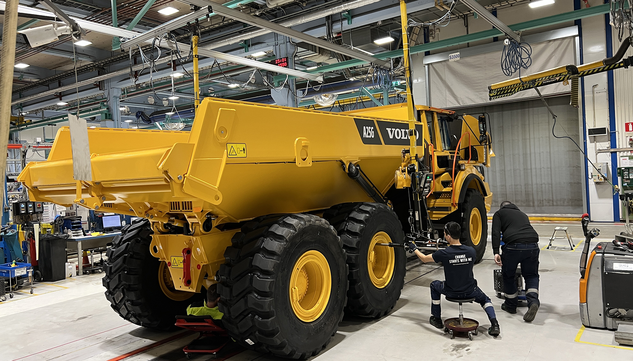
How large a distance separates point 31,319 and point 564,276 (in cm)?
798

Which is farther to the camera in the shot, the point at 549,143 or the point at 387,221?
the point at 549,143

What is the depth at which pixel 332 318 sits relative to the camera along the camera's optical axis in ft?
15.3

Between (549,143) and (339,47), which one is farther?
(549,143)

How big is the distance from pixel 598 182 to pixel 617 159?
78cm

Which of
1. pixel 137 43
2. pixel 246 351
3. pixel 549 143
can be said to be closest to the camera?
pixel 246 351

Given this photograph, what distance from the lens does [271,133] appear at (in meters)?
4.32

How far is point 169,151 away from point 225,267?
125cm

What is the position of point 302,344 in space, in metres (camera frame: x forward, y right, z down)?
(4.28, -0.13, 1.54)

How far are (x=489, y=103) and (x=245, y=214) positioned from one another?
38.9ft

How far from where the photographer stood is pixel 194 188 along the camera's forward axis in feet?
12.0

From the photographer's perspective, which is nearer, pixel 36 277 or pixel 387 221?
pixel 387 221

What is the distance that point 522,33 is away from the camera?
13570 mm

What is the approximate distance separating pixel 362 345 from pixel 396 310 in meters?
1.26

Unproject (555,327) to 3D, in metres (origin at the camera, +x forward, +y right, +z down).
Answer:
(4.93, 2.58, 1.60)

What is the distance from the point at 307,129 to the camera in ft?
15.5

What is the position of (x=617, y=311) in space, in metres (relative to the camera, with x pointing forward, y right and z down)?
(4.68, 3.09, 1.34)

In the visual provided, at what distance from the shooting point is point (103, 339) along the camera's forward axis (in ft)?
17.6

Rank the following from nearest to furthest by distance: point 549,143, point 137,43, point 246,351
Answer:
point 246,351 → point 137,43 → point 549,143

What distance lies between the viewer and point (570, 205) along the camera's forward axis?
13.9 metres

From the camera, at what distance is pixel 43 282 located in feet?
30.3

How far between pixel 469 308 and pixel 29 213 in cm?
923

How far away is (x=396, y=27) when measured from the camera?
14.7m
